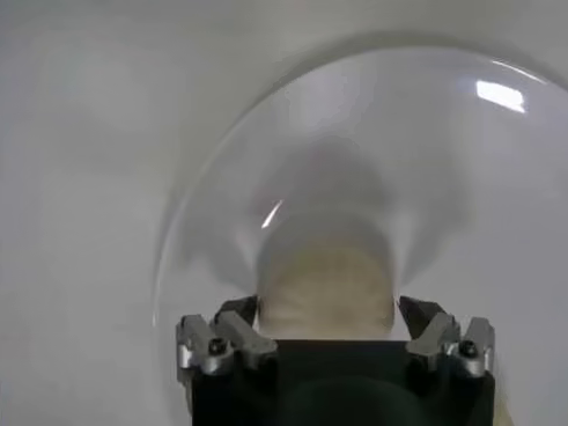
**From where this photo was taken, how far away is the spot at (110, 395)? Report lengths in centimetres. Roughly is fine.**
about 24 centimetres

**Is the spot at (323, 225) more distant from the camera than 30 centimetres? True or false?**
false

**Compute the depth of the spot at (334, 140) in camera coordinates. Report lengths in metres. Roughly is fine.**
about 0.23 metres

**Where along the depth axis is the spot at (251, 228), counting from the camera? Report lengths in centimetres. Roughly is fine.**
about 23 centimetres

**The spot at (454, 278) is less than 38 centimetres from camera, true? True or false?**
true

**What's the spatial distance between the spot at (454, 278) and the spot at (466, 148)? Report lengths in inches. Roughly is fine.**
about 3 inches

